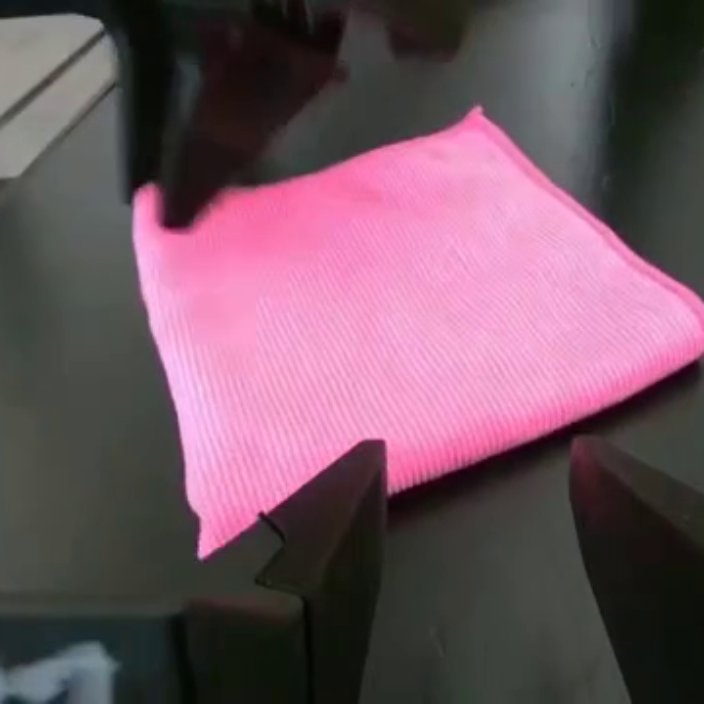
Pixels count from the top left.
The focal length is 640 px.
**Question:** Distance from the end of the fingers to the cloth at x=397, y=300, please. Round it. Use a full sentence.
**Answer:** From the fingertips, the distance to the cloth at x=397, y=300 comes to 12 cm.

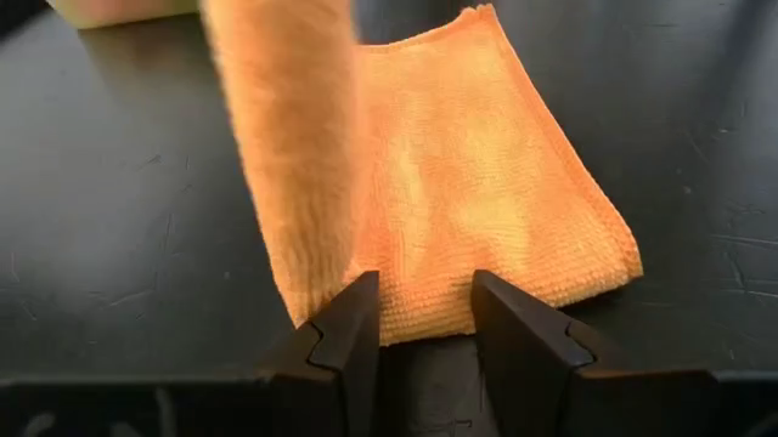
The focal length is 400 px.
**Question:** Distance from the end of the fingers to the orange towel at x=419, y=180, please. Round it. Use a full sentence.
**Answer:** From the fingertips, the distance to the orange towel at x=419, y=180 comes to 5 cm.

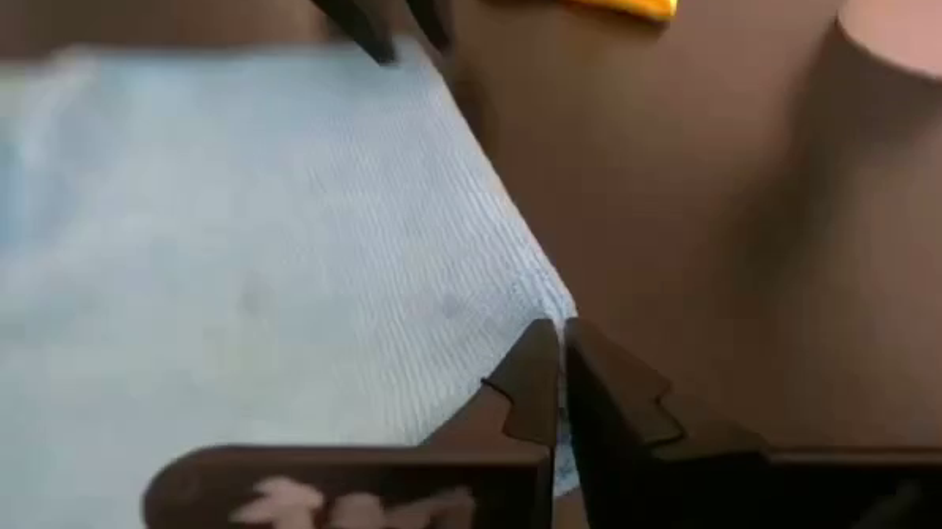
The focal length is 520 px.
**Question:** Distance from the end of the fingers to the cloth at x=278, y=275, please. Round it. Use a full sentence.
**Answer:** From the fingertips, the distance to the cloth at x=278, y=275 comes to 10 cm.

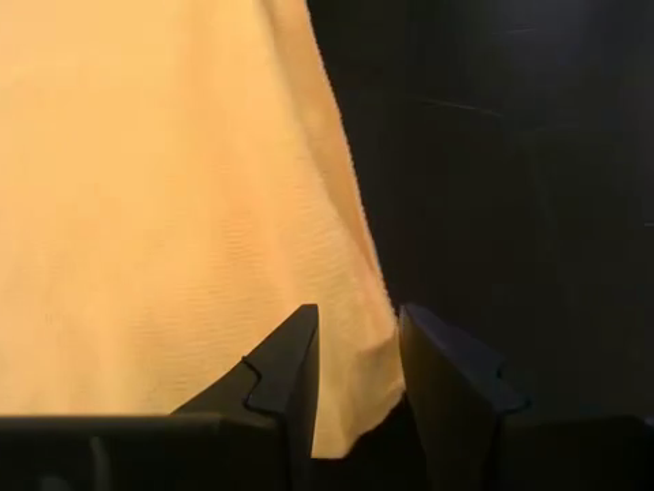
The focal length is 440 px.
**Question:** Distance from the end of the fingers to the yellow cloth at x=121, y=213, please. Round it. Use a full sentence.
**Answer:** From the fingertips, the distance to the yellow cloth at x=121, y=213 comes to 9 cm.

